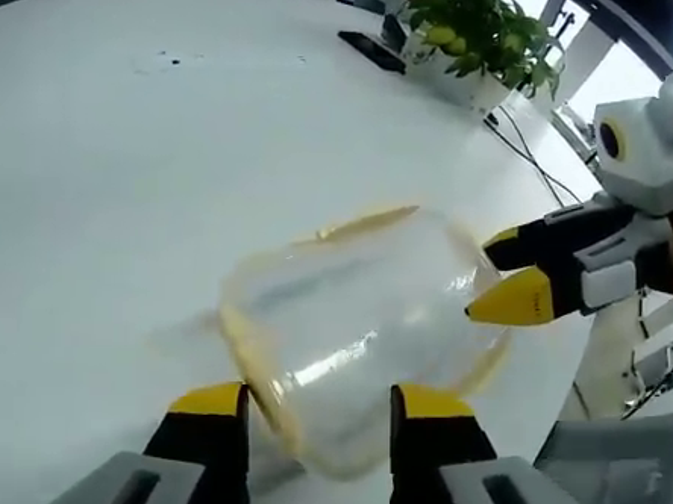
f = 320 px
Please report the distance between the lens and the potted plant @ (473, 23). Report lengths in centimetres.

About 47.7 centimetres.

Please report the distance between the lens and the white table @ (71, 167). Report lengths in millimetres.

About 187 millimetres.

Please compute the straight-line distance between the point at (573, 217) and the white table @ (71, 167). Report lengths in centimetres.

About 38.0 centimetres.

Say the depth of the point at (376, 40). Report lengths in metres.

About 0.704 metres.

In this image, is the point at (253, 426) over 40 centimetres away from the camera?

Nope.

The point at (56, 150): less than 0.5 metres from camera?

Yep.

